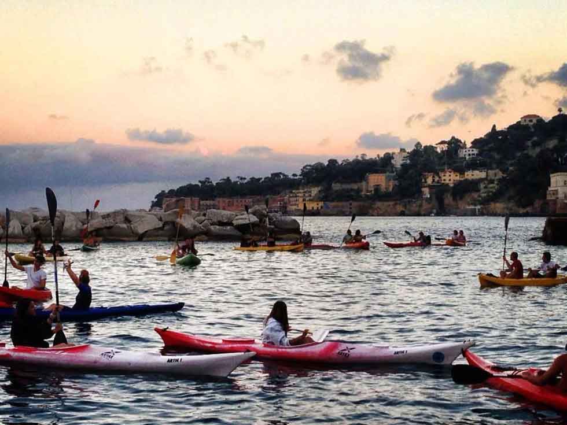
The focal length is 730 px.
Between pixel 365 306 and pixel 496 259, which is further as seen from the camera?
pixel 496 259

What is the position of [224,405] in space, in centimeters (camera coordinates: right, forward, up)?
(-85, 1055, -277)

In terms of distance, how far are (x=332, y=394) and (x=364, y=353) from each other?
1.76m

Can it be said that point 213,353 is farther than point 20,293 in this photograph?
No

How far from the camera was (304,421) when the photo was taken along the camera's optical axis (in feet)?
32.6

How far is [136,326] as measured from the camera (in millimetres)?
16859

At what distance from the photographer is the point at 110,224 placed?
6041 centimetres

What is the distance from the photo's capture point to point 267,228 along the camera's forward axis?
207 ft

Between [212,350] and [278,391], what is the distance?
2411 millimetres

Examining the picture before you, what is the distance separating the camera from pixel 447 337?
51.5ft

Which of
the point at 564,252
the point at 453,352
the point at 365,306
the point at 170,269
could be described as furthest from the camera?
the point at 564,252

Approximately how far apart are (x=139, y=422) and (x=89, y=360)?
2.84 meters

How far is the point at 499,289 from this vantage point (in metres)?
24.6

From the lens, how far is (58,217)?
204ft

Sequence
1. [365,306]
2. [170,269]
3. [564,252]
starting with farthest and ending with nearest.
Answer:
[564,252], [170,269], [365,306]

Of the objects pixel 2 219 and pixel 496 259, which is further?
pixel 2 219

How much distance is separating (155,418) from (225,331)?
6.71m

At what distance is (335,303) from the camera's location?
71.8ft

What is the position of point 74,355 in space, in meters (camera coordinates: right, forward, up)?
(-3.51, 12.36, -2.40)

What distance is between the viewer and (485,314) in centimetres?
1909

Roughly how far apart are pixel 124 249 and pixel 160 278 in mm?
21268

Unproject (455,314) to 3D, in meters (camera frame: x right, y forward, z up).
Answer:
(4.47, 19.14, -2.67)

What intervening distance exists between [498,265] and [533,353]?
24.3m
